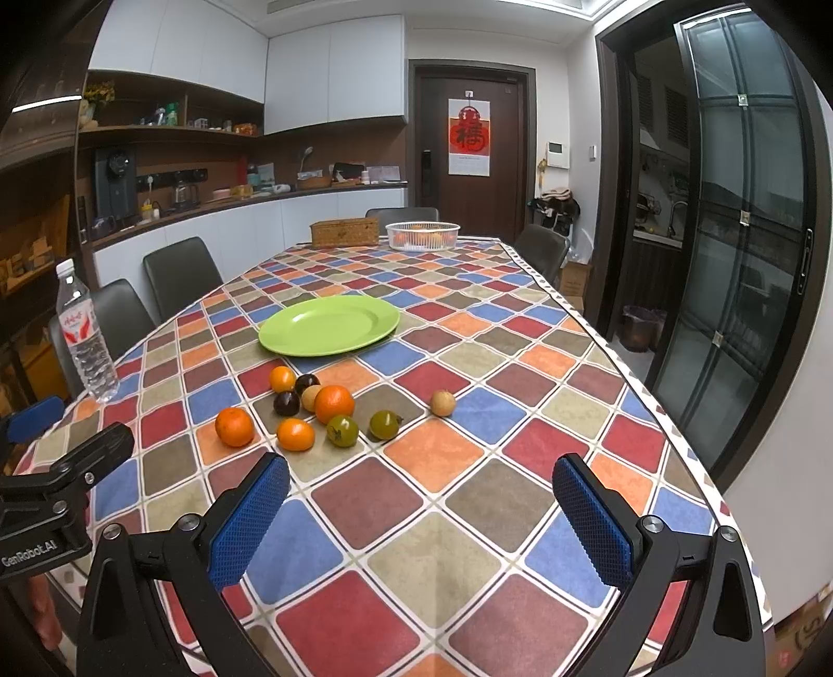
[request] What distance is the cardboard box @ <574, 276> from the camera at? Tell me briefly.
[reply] It's 196 centimeters away.
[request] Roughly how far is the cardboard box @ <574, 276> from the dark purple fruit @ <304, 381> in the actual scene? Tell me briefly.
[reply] Looks like 209 centimeters.
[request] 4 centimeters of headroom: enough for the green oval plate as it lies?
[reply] yes
